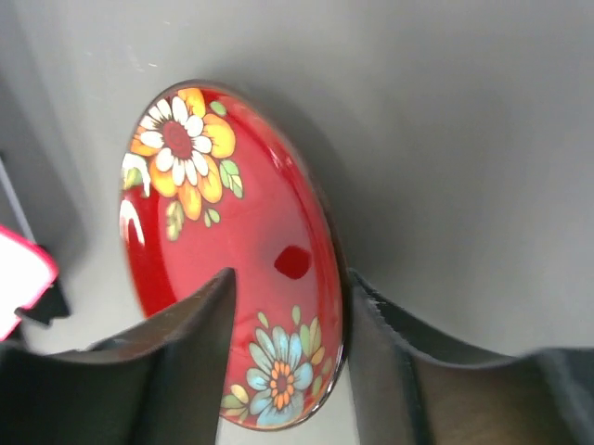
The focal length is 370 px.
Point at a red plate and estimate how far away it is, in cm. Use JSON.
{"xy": [242, 233], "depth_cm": 16.2}
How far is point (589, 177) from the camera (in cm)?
9.8
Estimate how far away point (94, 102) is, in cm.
22.9
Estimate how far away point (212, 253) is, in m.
0.18
